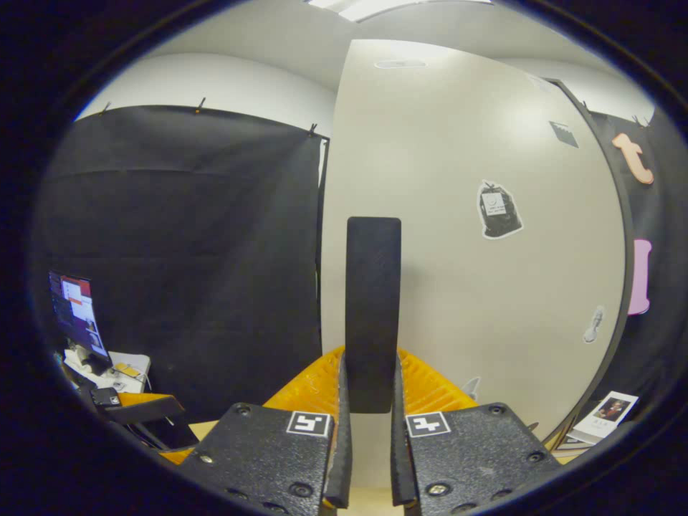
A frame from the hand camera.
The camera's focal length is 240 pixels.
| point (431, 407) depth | 7 centimeters |
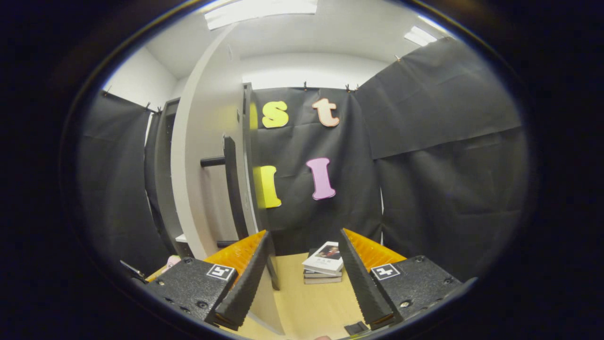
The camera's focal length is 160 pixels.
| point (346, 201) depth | 97 centimeters |
